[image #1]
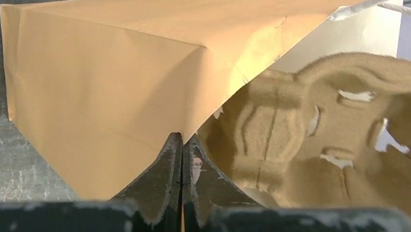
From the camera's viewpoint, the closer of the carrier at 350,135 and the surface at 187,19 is the surface at 187,19.
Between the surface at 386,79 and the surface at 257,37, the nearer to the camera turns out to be the surface at 257,37.
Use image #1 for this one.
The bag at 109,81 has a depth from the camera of 18.5 cm.
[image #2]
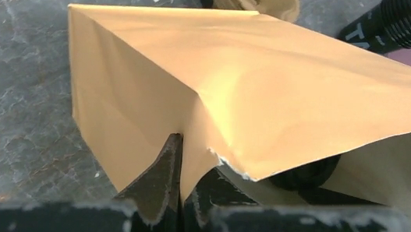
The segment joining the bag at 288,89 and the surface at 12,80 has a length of 28.6 cm.
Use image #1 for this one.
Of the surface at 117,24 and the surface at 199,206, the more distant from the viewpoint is the surface at 117,24.
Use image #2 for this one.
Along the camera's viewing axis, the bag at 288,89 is 12.1 cm out.
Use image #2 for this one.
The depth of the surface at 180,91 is 12.6 cm.
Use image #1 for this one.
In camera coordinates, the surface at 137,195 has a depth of 8.2 cm.
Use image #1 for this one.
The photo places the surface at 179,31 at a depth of 15.2 cm.
